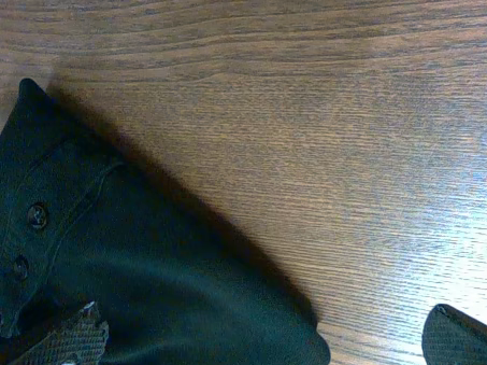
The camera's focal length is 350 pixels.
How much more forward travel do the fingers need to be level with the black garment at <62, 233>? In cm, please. 7.6 centimeters.
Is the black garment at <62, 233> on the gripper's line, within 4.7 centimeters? Nope.
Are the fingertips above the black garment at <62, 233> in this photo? Nope.
